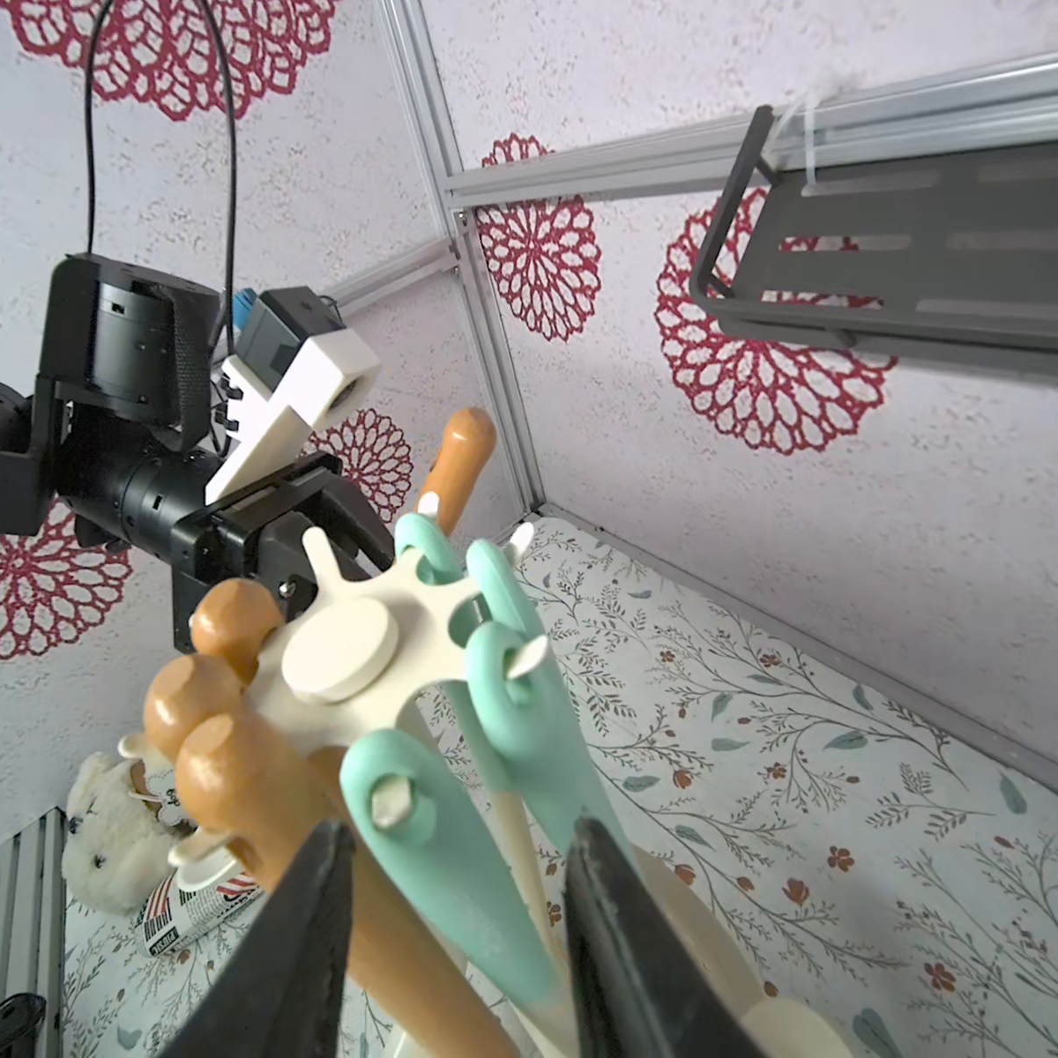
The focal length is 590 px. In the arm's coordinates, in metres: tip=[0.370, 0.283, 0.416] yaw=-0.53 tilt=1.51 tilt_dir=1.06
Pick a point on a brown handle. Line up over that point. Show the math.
Brown handle: pixel (237, 614)
Going straight down, the gripper lands: below the image
Gap right in the image ≈ -0.052 m
Gap up in the image ≈ 0.057 m
Image right, in the arm's axes = (cos(yaw), sin(yaw)) = (cos(-0.53), sin(-0.53)) = (0.863, -0.506)
Image up, in the arm's axes = (-sin(yaw), cos(yaw)) = (0.506, 0.863)
Move = gap right * image right + gap up * image up = -0.052 * (0.863, -0.506) + 0.057 * (0.506, 0.863) = (-0.016, 0.076) m
New position = tip + move = (0.370, 0.283) + (-0.016, 0.076) = (0.354, 0.359) m
Distance to move = sqrt((-0.016)^2 + 0.076^2) = 0.078 m
Lined up already (within 0.02 m)? 0.078 >= 0.02, so no
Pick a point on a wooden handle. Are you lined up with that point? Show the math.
Wooden handle: pixel (466, 446)
Going straight down, the gripper lands: below the image
Gap right in the image ≈ 0.005 m
Gap up in the image ≈ 0.133 m
Image right, in the arm's axes = (cos(yaw), sin(yaw)) = (cos(-0.53), sin(-0.53)) = (0.863, -0.506)
Image up, in the arm's axes = (-sin(yaw), cos(yaw)) = (0.506, 0.863)
Move = gap right * image right + gap up * image up = 0.005 * (0.863, -0.506) + 0.133 * (0.506, 0.863) = (0.072, 0.112) m
New position = tip + move = (0.370, 0.283) + (0.072, 0.112) = (0.442, 0.395) m
Distance to move = sqrt(0.072^2 + 0.112^2) = 0.133 m
Lined up (within 0.02 m)? 0.133 >= 0.02, so no
